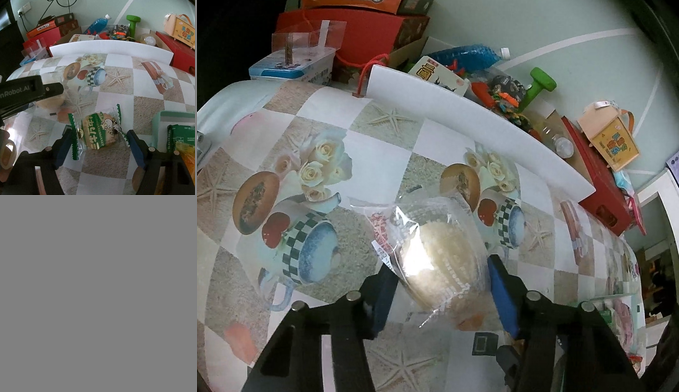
(1) what is distance of pixel column 485, row 200 to the camera
Roughly is fine.
Solution: 178 mm.
(2) How much larger is the depth of pixel column 502, row 331 than that of pixel column 374, row 314? Roughly is fine.
Solution: 60 mm.
(3) delta depth pixel column 341, row 130 vs pixel column 448, row 309? Roughly is fine.
Solution: 58 mm.
(4) Distance of pixel column 546, row 182 from the lens? Roughly is fine.
Solution: 247 mm.
(5) Find the depth of pixel column 490, row 191. Roughly is fine.
Solution: 184 mm.
(6) What's the distance between pixel column 490, row 191 and pixel column 374, row 314? Roughly is fine.
Solution: 151 mm.
(7) Find the distance between pixel column 341, row 130 and pixel column 485, row 200. Roughly is fine.
Solution: 145 mm.
(8) Compute the norm of the vector from pixel column 502, row 331 to pixel column 448, row 309. Roughly is fine.
Solution: 77 mm.
